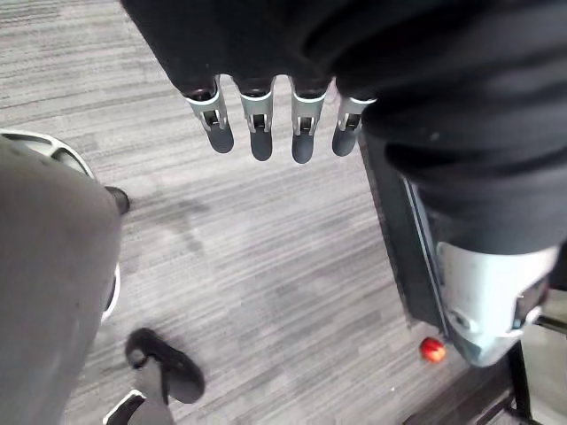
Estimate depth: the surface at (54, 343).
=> It's about 14.2cm away.
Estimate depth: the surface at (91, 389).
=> It's about 49.4cm away.
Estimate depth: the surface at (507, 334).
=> It's about 10.0cm away.
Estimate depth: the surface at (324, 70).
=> It's about 7.1cm away.
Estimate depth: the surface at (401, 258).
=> It's about 72.0cm away.
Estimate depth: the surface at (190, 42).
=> It's about 7.3cm away.
